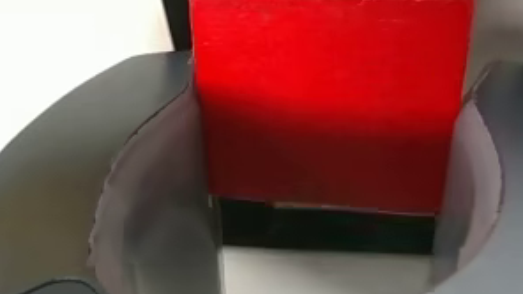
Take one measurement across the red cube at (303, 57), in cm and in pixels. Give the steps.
Physical size ~ 3.9 cm
Edge pixels: (195, 57), (465, 57)
Apparent size = 465 - 195 = 270 px
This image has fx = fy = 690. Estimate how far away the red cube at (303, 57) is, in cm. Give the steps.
Distance = focal length * physical size / apparent size = 690 * 3.9 / 270 = 10.0 cm
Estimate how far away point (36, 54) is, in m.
0.178
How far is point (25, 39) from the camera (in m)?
0.176
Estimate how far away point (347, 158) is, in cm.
10.9
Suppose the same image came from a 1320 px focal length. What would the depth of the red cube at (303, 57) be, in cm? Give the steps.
Distance = focal length * physical size / apparent size = 1320 * 3.9 / 270 = 19.1 cm
